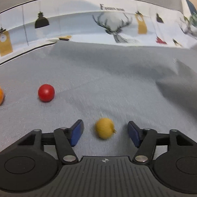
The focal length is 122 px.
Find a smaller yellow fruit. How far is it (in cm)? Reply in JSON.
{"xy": [105, 128], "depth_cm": 13.9}
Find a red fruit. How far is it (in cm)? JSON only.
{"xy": [46, 93], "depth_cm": 18.5}
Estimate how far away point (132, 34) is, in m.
0.509
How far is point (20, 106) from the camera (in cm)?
17.2
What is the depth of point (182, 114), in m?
0.180
